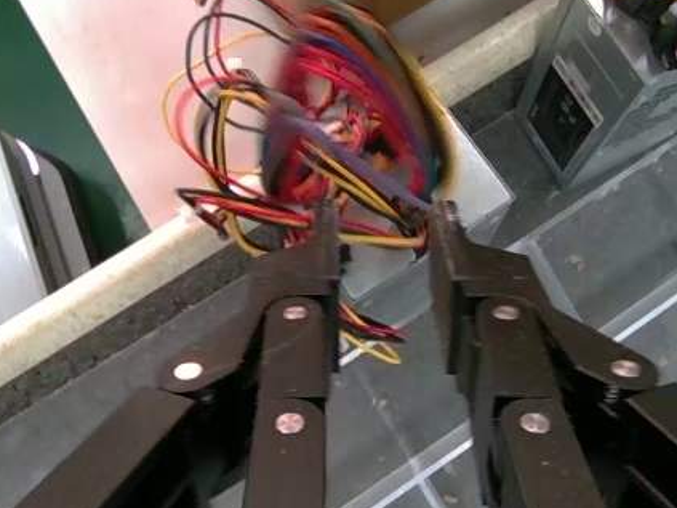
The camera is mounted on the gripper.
What is the distance between the camera and point (x=432, y=82)?
16.0 in

Give an estimate of the distance between point (x=663, y=164) and point (x=656, y=2).
7.4 in

Report the depth value at point (x=24, y=306).
41.6 in

Camera-to-point (x=672, y=36) range?
12.5 in

distance point (x=24, y=306) and point (x=432, y=82)
33.7 in

what depth is point (x=656, y=2) at
12.5 in

